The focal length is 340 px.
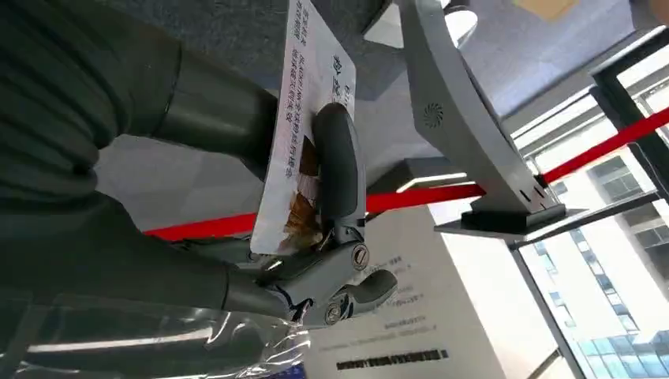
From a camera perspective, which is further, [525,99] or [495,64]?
[525,99]

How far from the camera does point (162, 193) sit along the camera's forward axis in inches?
82.15

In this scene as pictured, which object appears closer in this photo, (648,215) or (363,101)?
(363,101)

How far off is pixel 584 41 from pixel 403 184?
5.409 ft

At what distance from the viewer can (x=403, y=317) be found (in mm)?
3283

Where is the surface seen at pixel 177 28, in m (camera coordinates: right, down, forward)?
(-0.530, -0.553, 1.140)

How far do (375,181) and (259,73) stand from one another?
203.7 cm

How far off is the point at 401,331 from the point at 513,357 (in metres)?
0.991

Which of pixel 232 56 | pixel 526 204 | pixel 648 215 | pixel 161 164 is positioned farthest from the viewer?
pixel 648 215

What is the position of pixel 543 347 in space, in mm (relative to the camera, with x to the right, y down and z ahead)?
(1855, 1382, 3014)

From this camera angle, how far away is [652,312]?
2.767 meters

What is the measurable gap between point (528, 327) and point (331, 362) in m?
2.250

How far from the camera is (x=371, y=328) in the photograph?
3627mm

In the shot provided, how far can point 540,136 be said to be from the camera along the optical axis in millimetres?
3279

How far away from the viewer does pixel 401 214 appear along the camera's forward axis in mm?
3260

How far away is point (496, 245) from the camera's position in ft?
10.992

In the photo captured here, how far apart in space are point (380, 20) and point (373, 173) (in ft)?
6.062

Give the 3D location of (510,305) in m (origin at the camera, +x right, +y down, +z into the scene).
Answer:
(1.554, 1.005, 3.014)

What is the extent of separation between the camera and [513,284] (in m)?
3.193

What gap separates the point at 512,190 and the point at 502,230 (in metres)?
0.146

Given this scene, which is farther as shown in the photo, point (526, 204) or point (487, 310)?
point (487, 310)

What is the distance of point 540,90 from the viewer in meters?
2.744

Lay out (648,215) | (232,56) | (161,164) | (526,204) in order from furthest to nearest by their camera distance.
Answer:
(648,215)
(161,164)
(232,56)
(526,204)
